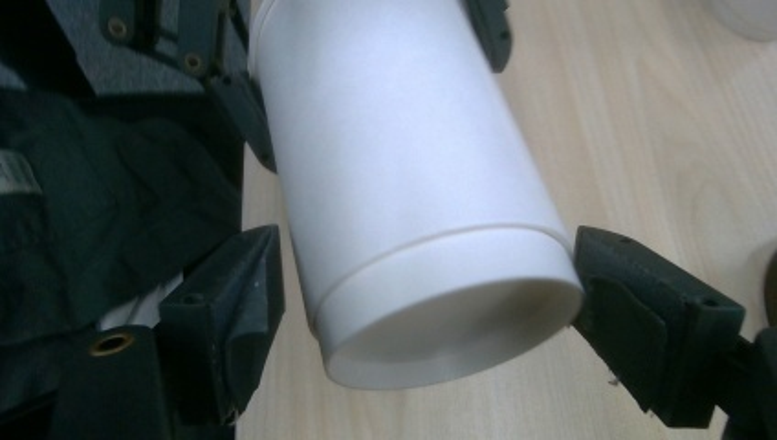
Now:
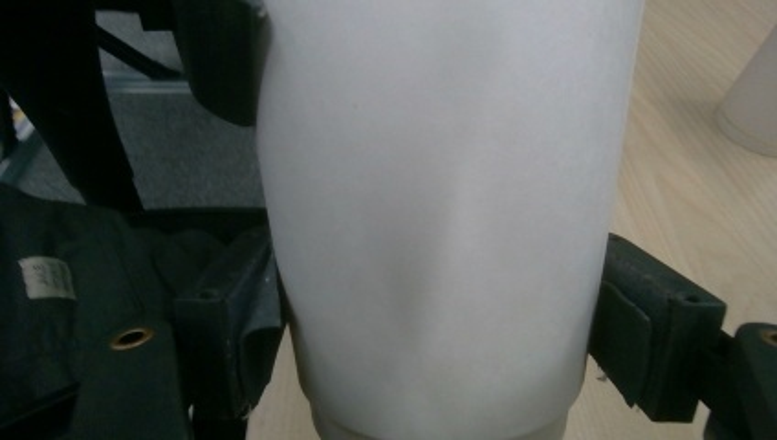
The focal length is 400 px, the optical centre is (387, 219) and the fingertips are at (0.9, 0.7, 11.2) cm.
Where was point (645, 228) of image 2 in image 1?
[619, 117]
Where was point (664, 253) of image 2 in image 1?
[631, 143]
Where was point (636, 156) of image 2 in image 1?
[622, 38]
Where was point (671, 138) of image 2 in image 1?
[660, 18]
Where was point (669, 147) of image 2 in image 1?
[657, 29]
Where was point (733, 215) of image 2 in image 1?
[704, 103]
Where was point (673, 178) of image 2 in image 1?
[653, 63]
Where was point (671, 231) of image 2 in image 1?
[642, 120]
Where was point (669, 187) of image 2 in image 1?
[649, 74]
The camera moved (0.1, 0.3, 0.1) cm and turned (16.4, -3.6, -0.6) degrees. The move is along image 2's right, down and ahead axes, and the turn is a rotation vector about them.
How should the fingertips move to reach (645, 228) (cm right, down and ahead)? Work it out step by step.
Same point in image 1: (619, 117)
Lens distortion: small
Corrected for the turn = (619, 117) rotated by (-16.4, 3.6, 0.6) degrees = (647, 235)
Disparity in y = 235 - 228 = 7 px, too small to triangulate
Estimated depth: about 23.6 cm
Right of the camera: about 15.4 cm
Down from the camera: about 0.5 cm
Offset = (right, down, depth) - fingertips = (15.4, 0.5, 23.6) - (0.9, 0.7, 11.2) = (14.5, -0.2, 12.4) cm
Would closing now pinch that exact spot? no
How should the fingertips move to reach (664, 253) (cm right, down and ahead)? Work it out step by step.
Same point in image 1: (631, 143)
Lens distortion: small
Corrected for the turn = (631, 143) rotated by (-16.4, 3.6, 0.6) degrees = (664, 261)
Disparity in y = 261 - 253 = 8 px, too small to triangulate
Estimated depth: about 22.6 cm
Right of the camera: about 15.8 cm
Down from the camera: about 2.0 cm
Offset = (right, down, depth) - fingertips = (15.8, 2.0, 22.6) - (0.9, 0.7, 11.2) = (14.9, 1.3, 11.4) cm
Would closing now pinch that exact spot? no
